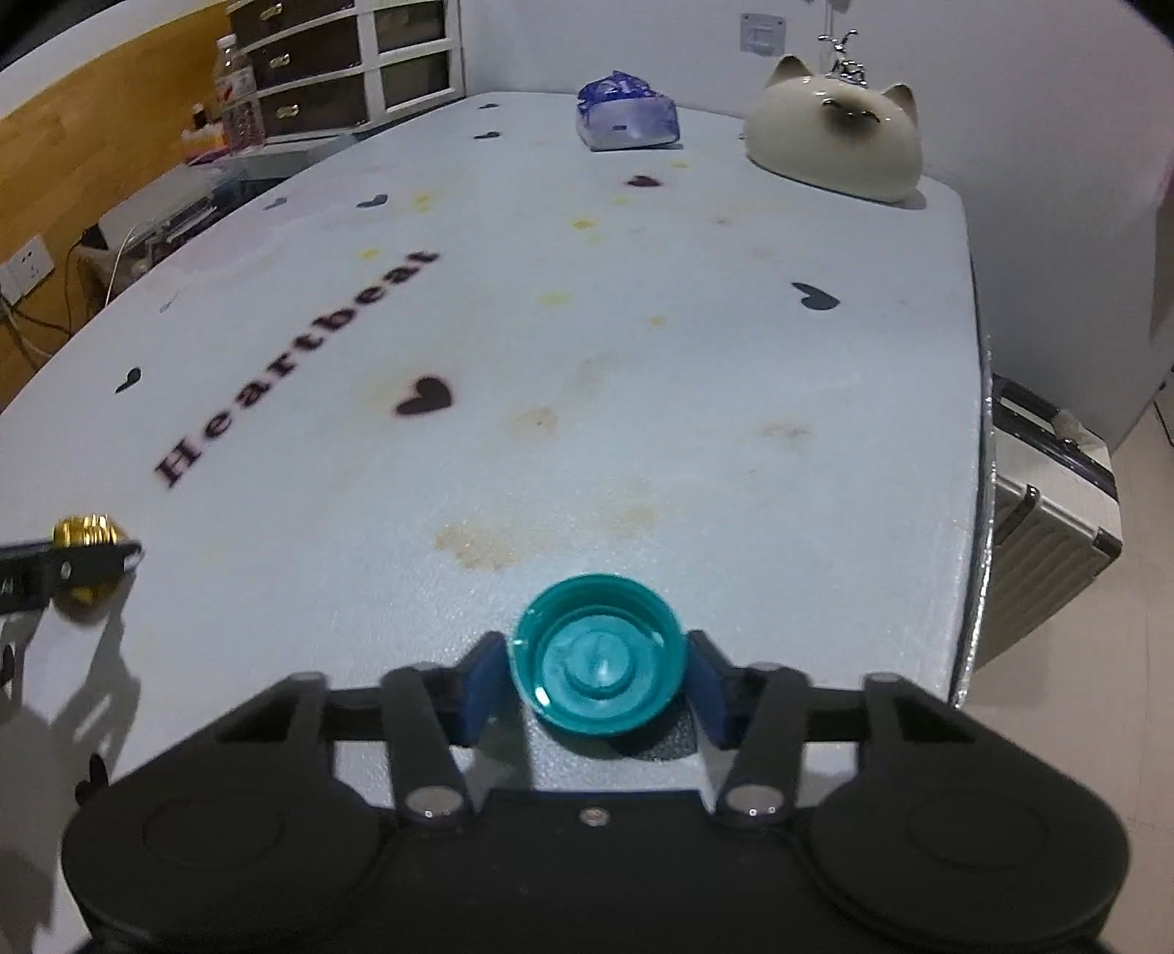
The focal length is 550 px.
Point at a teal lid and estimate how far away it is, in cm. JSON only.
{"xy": [596, 650], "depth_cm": 13.6}
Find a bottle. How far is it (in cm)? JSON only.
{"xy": [242, 137], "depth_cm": 59.5}
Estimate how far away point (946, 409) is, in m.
0.236
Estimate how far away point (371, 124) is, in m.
0.570
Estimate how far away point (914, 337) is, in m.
0.271
